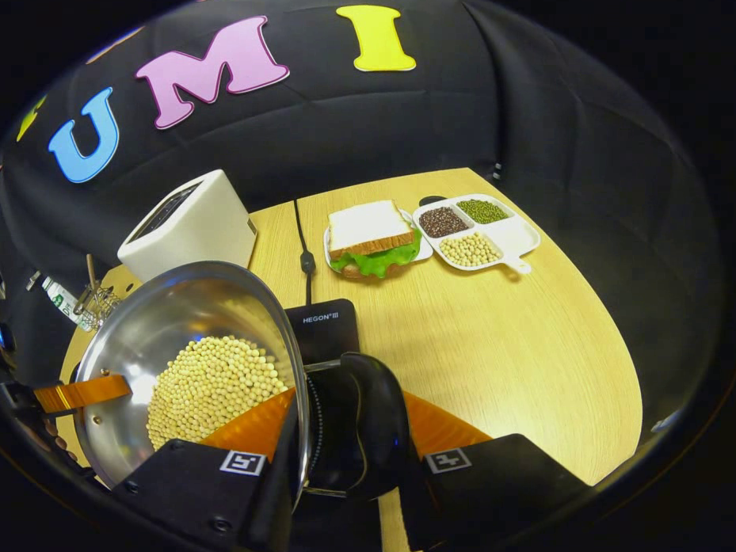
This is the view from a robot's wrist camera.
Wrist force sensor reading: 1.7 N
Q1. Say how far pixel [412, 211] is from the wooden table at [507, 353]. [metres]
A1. 0.28

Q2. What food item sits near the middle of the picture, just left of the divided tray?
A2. It is a sandwich with lettuce.

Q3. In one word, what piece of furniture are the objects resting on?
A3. Table

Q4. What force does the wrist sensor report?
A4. 1.7 N

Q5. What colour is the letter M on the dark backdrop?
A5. The letter M is pink.

